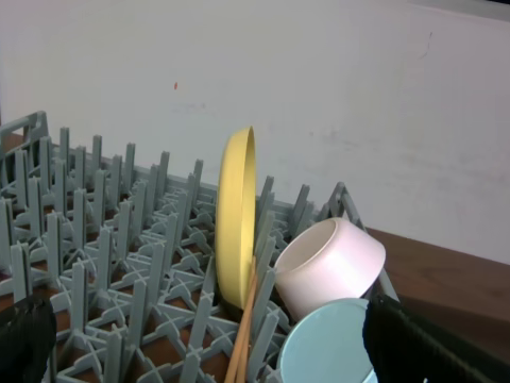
Is the fingertip distance to the plate at column 236, row 217 shorter than 300 millimetres? Yes
